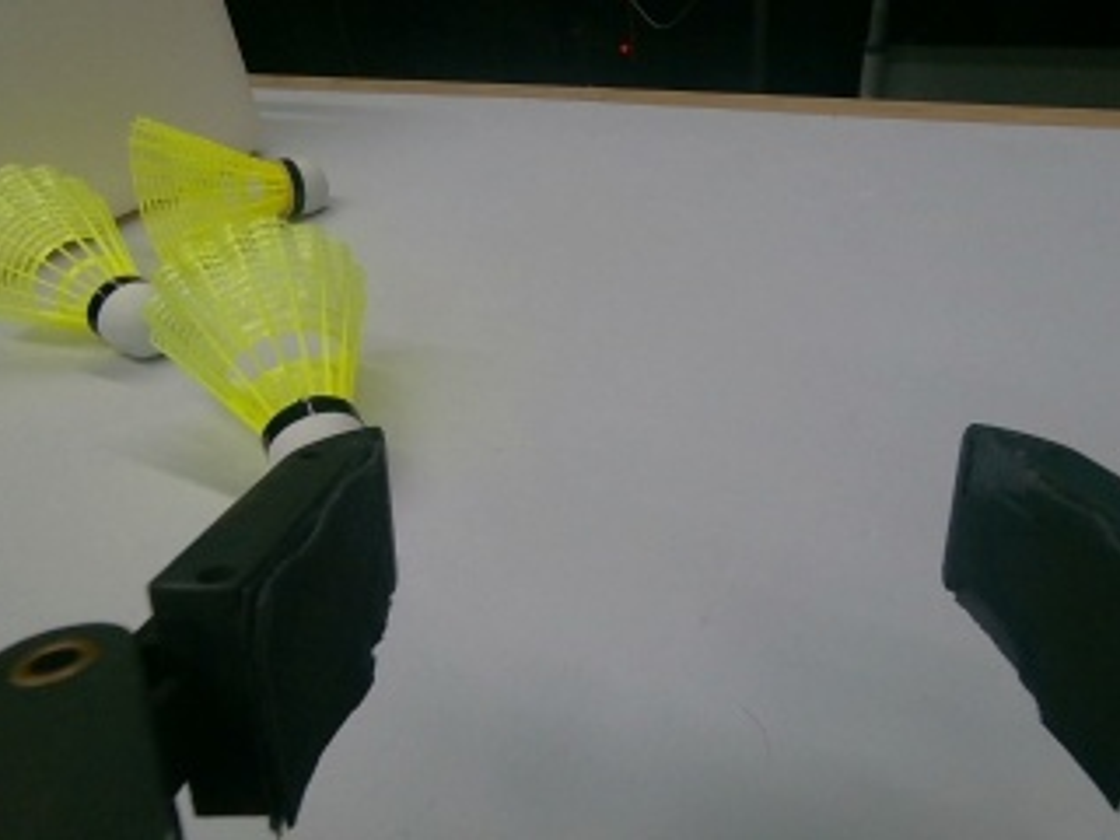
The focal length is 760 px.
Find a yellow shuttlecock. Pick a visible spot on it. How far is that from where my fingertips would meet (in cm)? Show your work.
Where the fingertips would meet: pixel (664, 463), depth ~ 11.2 cm
Yellow shuttlecock: pixel (29, 257), depth ~ 27.0 cm
Forward = object depth - fingertip depth = 27.0 - 11.2 = 15.8 cm
Right of the fingertips ~ -21.4 cm
Down from the fingertips ~ -6.4 cm
Total distance = sqrt(forward**2 + right**2 + down**2) = sqrt(15.8**2 + (-21.4)**2 + (-6.4)**2) = 27.4 cm
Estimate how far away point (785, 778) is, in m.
0.141
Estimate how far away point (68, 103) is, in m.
0.346
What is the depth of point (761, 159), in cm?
38.2
